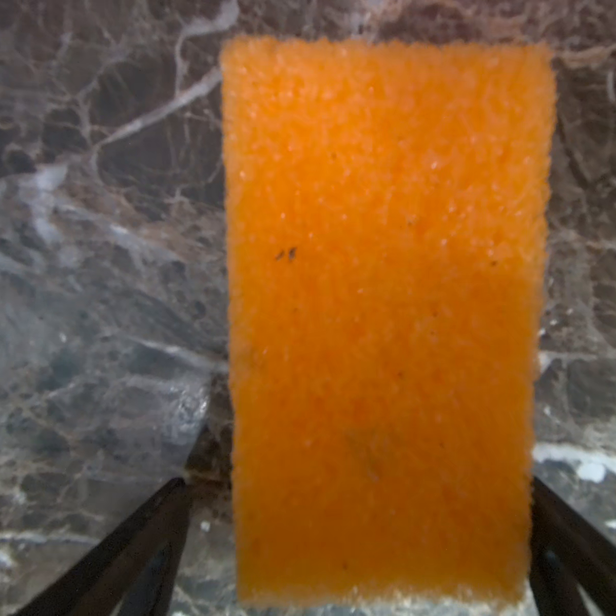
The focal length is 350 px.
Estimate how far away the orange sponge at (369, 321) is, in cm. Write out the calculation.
Real size ≈ 6.7 cm
Edge pixels: (230, 321), (538, 321)
Size in the image = 538 − 230 = 308 px
Distance = focal length × real size / size in the image = 350 × 6.7 / 308 = 7.6 cm
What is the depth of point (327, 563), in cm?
7.8
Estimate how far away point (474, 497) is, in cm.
7.8
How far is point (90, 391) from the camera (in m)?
0.10
